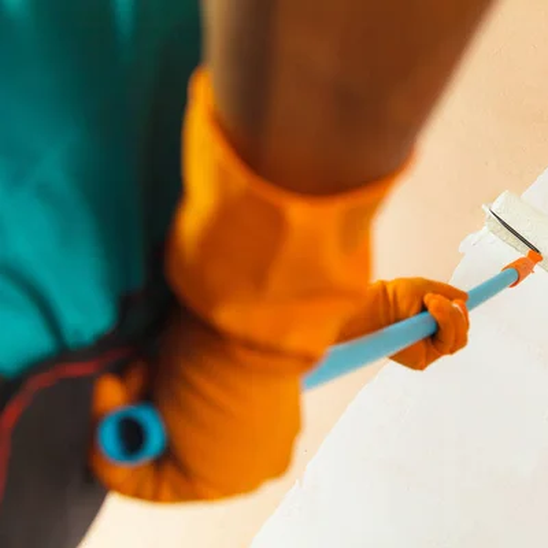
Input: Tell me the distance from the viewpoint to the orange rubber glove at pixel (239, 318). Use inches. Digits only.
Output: 26.7
